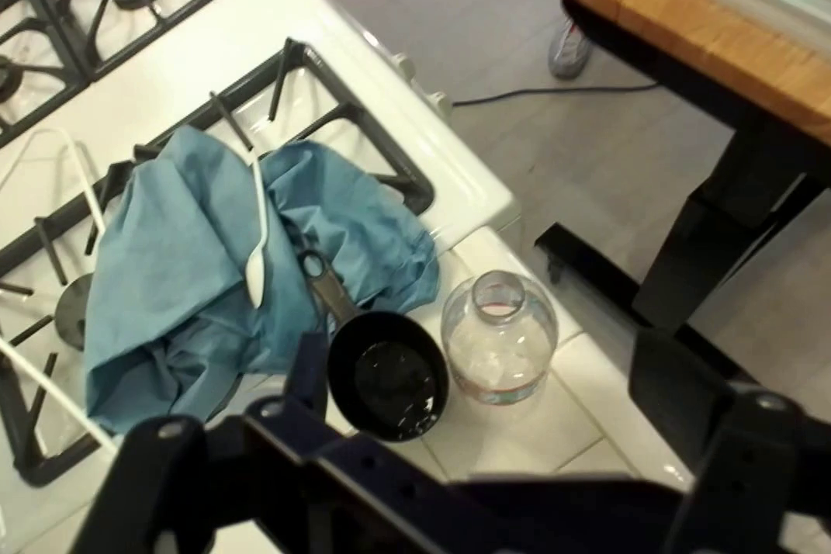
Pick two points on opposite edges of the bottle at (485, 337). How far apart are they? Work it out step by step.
True size ≈ 6.1 cm
Opposite edges: (441, 323), (550, 359)
Size in the image = √((550 − 441)² + (359 − 323)²) = 115 px
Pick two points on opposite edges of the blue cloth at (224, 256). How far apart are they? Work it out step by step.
True size ≈ 26.6 cm
Opposite edges: (87, 329), (373, 179)
Size in the image = √((373 − 87)² + (329 − 179)²) = 323 px
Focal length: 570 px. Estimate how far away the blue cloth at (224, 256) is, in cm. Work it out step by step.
Depth = focal length × true size ÷ size in the image = 570 × 26.6 ÷ 323 = 46.9 cm
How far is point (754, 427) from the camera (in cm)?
10.3
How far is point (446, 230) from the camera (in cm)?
50.5
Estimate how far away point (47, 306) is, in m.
0.58
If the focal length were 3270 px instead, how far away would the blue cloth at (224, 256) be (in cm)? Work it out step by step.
Depth = focal length × true size ÷ size in the image = 3270 × 26.6 ÷ 323 = 269.3 cm
